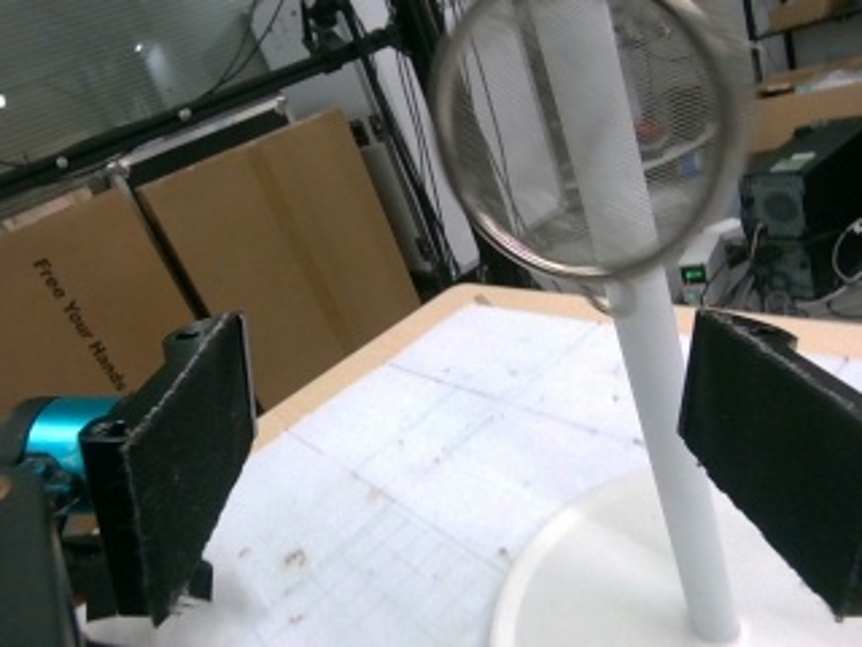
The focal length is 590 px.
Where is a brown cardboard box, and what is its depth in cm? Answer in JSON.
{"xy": [270, 217], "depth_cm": 196.1}
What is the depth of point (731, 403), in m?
0.088
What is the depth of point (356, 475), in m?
0.482
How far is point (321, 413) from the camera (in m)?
0.601
